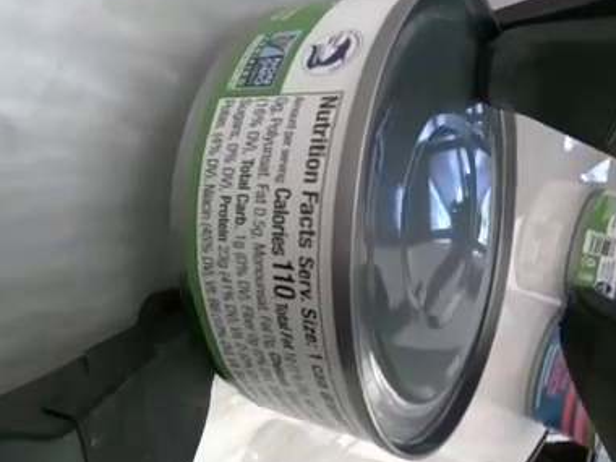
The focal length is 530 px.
I'm wondering how far the surface at (205, 38) is from the surface at (99, 86). Reply in plain English.
Answer: About 0.022 meters, straight-line.
please estimate depth for the surface at (99, 86)
Reply in plain English.
Answer: 0.080 meters.
Along the viewing direction, how far away is the surface at (156, 310)? Reply in plain English.
Answer: About 0.094 meters.
